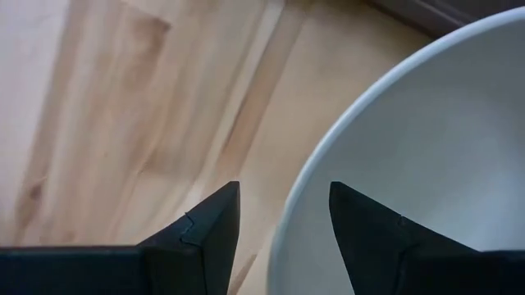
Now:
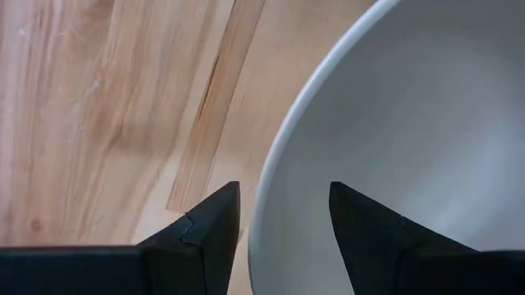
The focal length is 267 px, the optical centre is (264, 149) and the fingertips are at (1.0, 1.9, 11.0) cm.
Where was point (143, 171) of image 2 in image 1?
[170, 193]
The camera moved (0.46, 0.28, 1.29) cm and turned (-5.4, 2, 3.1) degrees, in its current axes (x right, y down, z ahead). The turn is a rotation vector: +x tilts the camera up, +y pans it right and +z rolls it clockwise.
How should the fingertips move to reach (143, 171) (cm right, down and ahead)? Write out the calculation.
Match in image 1: (170, 193)
Lens distortion: small
Corrected for the turn = (170, 193) rotated by (5.4, -2, -3.1) degrees = (162, 173)
Parallax in x = 162 - 143 = 19 px
Pixels from centre = 162 - 264 = -102 px
Depth = (focal length * move right - pixels from centre * move ahead) / parallax = (267 * 0.46 - (-102) * 1.29) / 19 = (122.82 - (-131.58)) / 19 = 254.4 / 19 = 13.4 cm
Right of the camera = (x - centre x) * depth / focal length = (143 - 264) * 13.4 / 267 = -6.1 cm
Down from the camera = (y - centre y) * depth / focal length = (171 - 149) * 13.4 / 267 = 1.1 cm
Offset = (right, down, depth) - fingertips = (-6.1, 1.1, 13.4) - (1.0, 1.9, 11.0) = (-7.1, -0.8, 2.4) cm
Between the fingers? no
